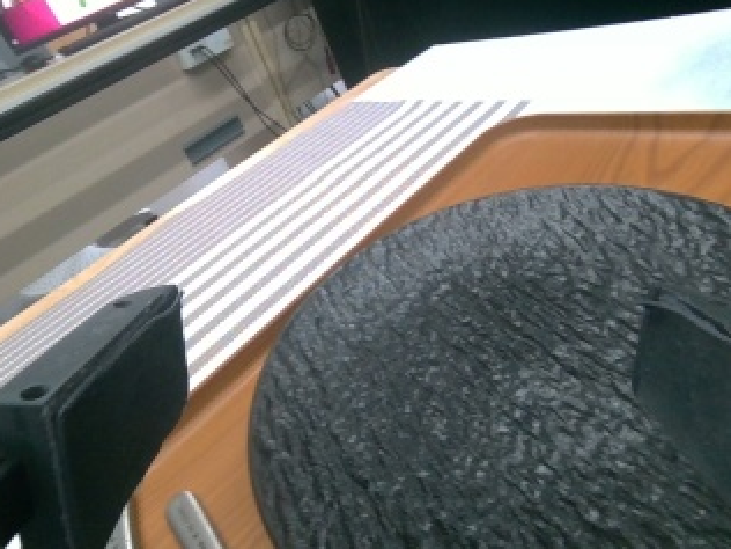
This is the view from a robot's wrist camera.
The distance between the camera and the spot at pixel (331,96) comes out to 183 cm.
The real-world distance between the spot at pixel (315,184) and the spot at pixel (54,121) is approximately 116 cm.
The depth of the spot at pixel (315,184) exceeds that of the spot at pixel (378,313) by 19 cm.
